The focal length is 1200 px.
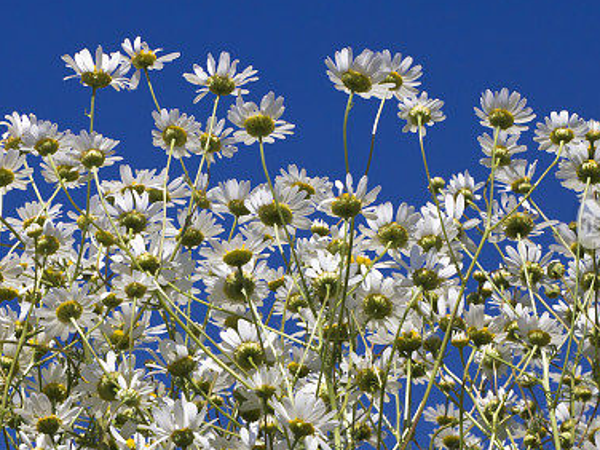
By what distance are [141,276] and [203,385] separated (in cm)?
23

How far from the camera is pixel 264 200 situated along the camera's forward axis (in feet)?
7.09

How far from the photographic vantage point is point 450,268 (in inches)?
83.4

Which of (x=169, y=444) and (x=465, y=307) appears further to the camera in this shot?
(x=465, y=307)

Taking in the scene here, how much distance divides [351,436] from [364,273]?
1.10ft

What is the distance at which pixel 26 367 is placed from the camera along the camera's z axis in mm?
2186

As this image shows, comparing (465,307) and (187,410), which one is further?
(465,307)

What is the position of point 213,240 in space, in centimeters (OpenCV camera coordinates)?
(-15, 3, 214)

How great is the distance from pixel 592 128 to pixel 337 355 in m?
0.95

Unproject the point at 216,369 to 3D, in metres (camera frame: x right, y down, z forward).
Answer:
(-0.15, 0.26, 2.15)

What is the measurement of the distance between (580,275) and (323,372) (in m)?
0.86

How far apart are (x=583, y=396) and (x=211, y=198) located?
3.27ft

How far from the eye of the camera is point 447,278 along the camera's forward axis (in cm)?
211

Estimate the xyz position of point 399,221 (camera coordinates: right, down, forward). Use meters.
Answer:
(0.18, -0.01, 2.17)

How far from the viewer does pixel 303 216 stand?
215 centimetres

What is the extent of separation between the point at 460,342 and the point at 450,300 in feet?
0.42

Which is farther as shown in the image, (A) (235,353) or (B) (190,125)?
(B) (190,125)

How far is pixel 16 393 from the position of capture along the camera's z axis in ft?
7.10

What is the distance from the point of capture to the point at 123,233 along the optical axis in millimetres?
2271

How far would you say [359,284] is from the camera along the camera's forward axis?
197 cm

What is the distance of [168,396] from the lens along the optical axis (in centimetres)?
219
